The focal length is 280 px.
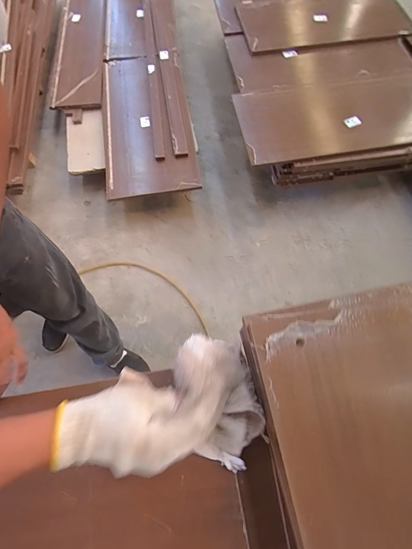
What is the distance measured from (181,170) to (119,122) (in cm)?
39.3

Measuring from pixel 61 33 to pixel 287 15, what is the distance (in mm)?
1218

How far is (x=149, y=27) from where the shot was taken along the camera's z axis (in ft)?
4.72

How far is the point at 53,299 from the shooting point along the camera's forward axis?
0.66m

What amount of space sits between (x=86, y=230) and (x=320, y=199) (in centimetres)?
107.4

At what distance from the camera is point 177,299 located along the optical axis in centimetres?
113.2

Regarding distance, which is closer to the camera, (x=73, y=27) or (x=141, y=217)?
(x=141, y=217)

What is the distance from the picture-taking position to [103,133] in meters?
1.27

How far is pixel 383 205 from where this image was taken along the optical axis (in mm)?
1298

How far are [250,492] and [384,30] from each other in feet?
6.46

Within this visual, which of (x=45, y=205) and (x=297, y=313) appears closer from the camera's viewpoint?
(x=297, y=313)

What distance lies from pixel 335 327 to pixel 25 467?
1.085 feet

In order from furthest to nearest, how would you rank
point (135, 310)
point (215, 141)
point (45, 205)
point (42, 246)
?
point (215, 141), point (45, 205), point (135, 310), point (42, 246)

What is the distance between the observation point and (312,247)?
123.5 centimetres

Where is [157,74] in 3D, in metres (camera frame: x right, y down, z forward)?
(-0.232, -0.952, 1.356)

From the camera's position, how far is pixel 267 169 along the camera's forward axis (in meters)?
1.32

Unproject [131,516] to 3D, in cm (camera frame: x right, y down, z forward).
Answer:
(-8.7, 28.4, 32.0)

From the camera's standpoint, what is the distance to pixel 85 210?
1294 millimetres

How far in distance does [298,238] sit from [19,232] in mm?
1057

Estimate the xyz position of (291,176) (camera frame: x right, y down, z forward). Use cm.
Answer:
(35.8, -41.0, 118.7)

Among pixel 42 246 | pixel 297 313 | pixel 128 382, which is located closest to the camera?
pixel 128 382

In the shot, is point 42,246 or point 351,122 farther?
point 351,122

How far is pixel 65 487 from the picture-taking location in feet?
1.08
